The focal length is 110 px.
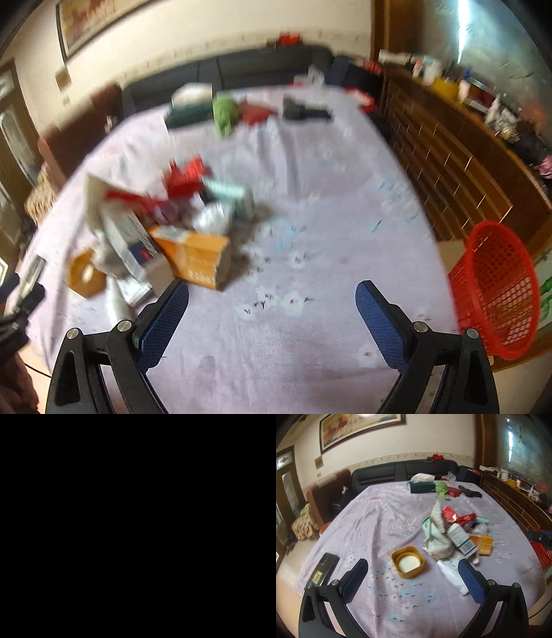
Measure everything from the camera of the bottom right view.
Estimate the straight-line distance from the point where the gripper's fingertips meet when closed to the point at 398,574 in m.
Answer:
0.13

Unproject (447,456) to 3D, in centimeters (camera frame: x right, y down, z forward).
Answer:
(57.1, -123.0, 142.5)

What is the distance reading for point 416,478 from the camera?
0.57m

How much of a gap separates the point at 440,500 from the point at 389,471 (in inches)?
51.52

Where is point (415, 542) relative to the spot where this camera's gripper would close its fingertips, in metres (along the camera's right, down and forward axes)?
(0.006, 0.006, 0.173)

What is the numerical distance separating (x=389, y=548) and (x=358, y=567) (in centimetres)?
20.2

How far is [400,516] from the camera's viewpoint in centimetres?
40.8

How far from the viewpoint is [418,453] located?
4.735 feet

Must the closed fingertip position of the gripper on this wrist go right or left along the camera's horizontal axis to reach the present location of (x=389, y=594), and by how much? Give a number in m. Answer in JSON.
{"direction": "left", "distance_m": 0.051}

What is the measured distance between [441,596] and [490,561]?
17.1 centimetres

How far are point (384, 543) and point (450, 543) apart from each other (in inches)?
7.38

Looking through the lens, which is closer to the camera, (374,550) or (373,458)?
(374,550)

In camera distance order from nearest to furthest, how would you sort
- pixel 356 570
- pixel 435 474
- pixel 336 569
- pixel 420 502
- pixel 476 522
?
pixel 356 570
pixel 336 569
pixel 476 522
pixel 420 502
pixel 435 474

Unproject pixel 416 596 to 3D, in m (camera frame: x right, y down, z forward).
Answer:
(0.006, 0.141, 0.188)

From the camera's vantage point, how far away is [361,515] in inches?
17.02

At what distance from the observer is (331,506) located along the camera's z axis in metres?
1.23

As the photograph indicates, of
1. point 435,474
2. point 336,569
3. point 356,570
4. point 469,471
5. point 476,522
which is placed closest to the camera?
point 356,570

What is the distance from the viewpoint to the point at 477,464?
117.9 centimetres

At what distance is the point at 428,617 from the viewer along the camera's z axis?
0.15 m

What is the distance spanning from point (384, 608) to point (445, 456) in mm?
1970

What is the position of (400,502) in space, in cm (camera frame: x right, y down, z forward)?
(-6.4, -12.3, 49.8)

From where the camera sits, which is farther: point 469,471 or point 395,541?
point 469,471

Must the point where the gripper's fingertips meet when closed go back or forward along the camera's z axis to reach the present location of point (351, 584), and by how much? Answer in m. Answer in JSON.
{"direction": "back", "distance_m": 0.062}

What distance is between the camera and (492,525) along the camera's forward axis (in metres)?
0.34

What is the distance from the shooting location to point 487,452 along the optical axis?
0.87m

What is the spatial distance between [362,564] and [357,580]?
0.02 meters

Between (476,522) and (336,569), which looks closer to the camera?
(336,569)
